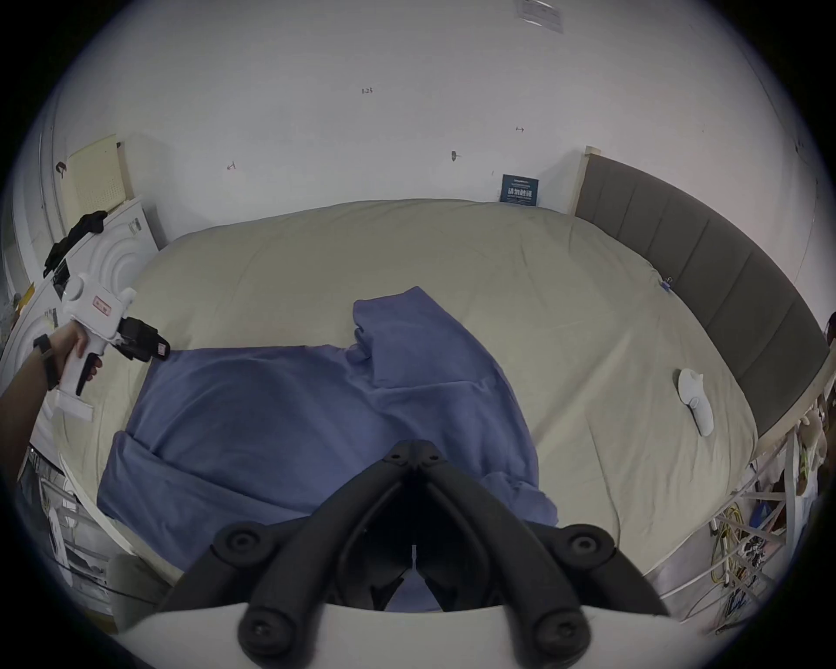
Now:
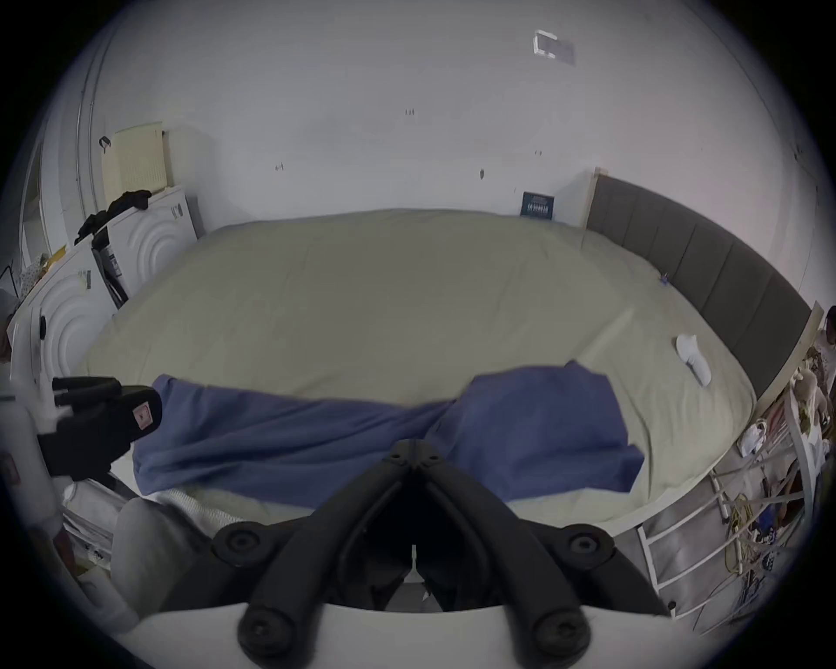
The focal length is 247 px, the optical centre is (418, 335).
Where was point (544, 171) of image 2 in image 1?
[526, 152]
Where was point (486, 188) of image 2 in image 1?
[460, 173]
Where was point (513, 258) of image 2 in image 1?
[480, 267]
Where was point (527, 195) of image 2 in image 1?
[507, 178]
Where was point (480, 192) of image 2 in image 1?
[453, 177]
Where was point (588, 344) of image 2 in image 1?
[564, 402]
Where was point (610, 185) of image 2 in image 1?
[604, 167]
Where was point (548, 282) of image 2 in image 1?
[522, 302]
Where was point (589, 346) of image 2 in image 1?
[566, 405]
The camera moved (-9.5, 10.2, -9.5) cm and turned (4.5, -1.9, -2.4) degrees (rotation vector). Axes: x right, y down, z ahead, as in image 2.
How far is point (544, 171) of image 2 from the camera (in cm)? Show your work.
Match in image 1: (526, 152)
Lens distortion: too large to triangulate
Depth: about 93.0 cm
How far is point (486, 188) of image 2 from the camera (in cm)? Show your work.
Match in image 1: (460, 173)
Lens distortion: too large to triangulate
Depth: about 101.3 cm
